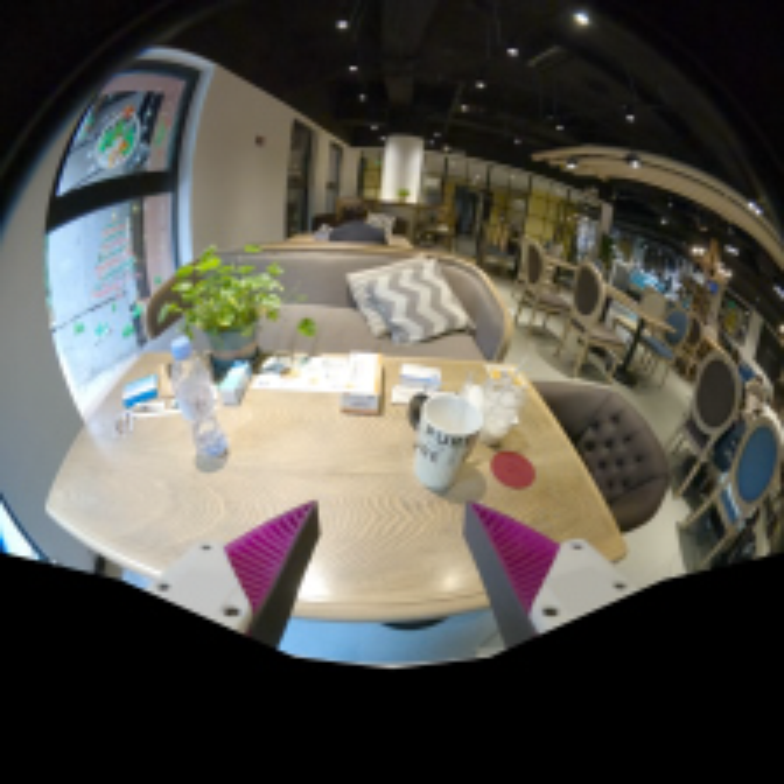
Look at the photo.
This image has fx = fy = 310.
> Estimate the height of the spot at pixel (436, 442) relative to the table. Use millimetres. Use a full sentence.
Measured up from the table, the spot at pixel (436, 442) is at 106 mm.
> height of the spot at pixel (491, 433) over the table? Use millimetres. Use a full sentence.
Measured up from the table, the spot at pixel (491, 433) is at 29 mm.
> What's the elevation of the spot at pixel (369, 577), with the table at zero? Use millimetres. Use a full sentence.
Measured up from the table, the spot at pixel (369, 577) is at 0 mm.
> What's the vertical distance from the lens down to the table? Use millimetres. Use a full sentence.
The camera is 401 mm above the table.
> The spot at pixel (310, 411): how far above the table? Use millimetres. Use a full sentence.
Relative to the table, the height of the spot at pixel (310, 411) is 0 mm.
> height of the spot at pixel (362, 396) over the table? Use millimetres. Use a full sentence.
The spot at pixel (362, 396) is 41 mm above the table.
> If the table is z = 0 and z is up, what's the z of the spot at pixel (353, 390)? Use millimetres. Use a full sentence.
Measured up from the table, the spot at pixel (353, 390) is at 50 mm.
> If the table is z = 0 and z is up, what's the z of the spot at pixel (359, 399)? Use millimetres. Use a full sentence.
Relative to the table, the height of the spot at pixel (359, 399) is 33 mm.
